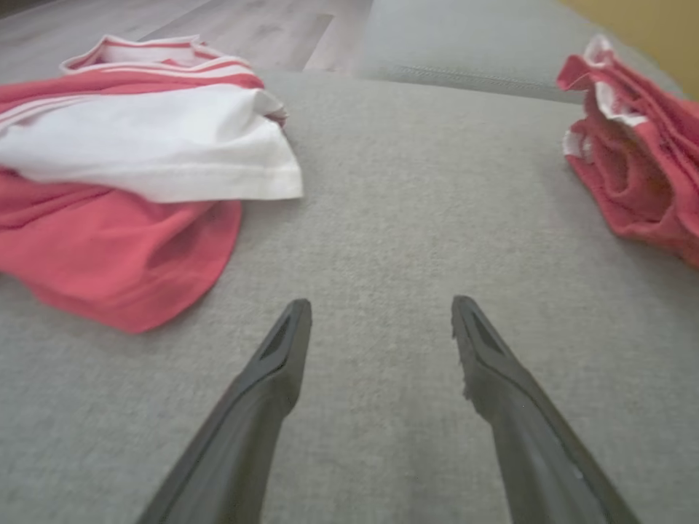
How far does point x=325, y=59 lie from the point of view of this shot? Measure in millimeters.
About 1513 mm from the camera.

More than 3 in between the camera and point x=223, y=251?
yes

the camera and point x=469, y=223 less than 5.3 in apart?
no

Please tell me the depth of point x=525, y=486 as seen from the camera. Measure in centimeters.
5.8 cm.

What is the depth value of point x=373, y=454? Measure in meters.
Estimated at 0.121 m.

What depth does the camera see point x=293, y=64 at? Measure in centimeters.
Close to 143.9 cm.

